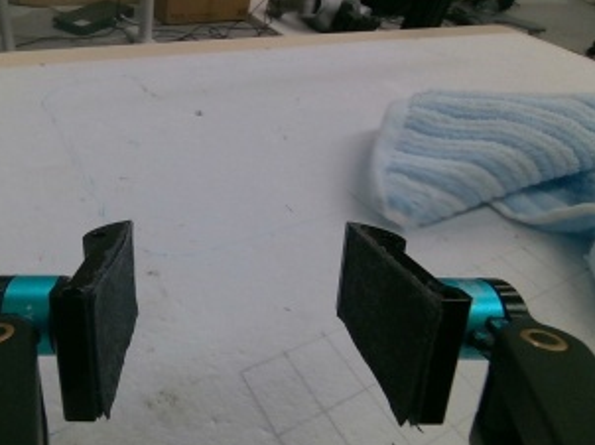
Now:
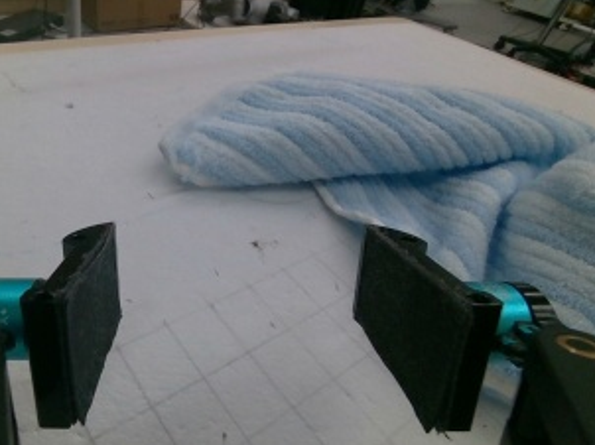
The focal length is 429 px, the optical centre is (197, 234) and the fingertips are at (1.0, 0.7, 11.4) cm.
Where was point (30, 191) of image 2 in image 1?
[181, 196]
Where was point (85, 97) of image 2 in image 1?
[211, 105]
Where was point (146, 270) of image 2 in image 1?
[298, 281]
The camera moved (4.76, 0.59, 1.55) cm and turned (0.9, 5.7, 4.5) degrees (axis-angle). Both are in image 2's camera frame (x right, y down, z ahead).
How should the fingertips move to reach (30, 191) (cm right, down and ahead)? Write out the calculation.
Match in image 1: (181, 196)
Lens distortion: small
Without the rotation = (181, 196) rotated by (-0.9, -5.7, -4.5) degrees = (135, 206)
Shift in x = 135 - 30 = 105 px
Pixels from centre = 135 - 197 = -62 px
Depth = (focal length * move right - pixels from centre * move ahead) / shift = (429 * 4.76 - (-62) * 1.55) / 105 = (2042.04 - (-96.1)) / 105 = 2138.14 / 105 = 20.4 cm
Right of the camera = (x - centre x) * depth / focal length = (30 - 197) * 20.4 / 429 = -7.9 cm
Down from the camera = (y - centre y) * depth / focal length = (191 - 234) * 20.4 / 429 = -2.0 cm
Offset = (right, down, depth) - fingertips = (-7.9, -2.0, 20.4) - (1.0, 0.7, 11.4) = (-8.9, -2.7, 9.0) cm
Between the fingers? no
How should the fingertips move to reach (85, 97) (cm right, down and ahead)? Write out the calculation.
Match in image 1: (211, 105)
Lens distortion: small
Without the rotation = (211, 105) rotated by (-0.9, -5.7, -4.5) degrees = (158, 113)
Shift in x = 158 - 85 = 73 px
Pixels from centre = 158 - 197 = -39 px
Depth = (focal length * move right - pixels from centre * move ahead) / shift = (429 * 4.76 - (-39) * 1.55) / 73 = (2042.04 - (-60.45)) / 73 = 2102.49 / 73 = 28.8 cm
Right of the camera = (x - centre x) * depth / focal length = (85 - 197) * 28.8 / 429 = -7.5 cm
Down from the camera = (y - centre y) * depth / focal length = (97 - 234) * 28.8 / 429 = -9.2 cm
Offset = (right, down, depth) - fingertips = (-7.5, -9.2, 28.8) - (1.0, 0.7, 11.4) = (-8.5, -9.9, 17.4) cm
Between the fingers? no
